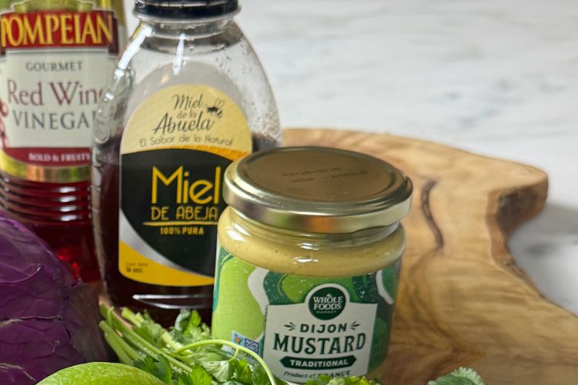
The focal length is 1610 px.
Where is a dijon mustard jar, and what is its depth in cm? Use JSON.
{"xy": [310, 258], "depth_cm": 55.9}
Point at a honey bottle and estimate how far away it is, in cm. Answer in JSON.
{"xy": [175, 134], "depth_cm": 61.1}
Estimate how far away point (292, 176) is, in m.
0.574
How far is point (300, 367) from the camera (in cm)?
57.5
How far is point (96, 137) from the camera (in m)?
0.639
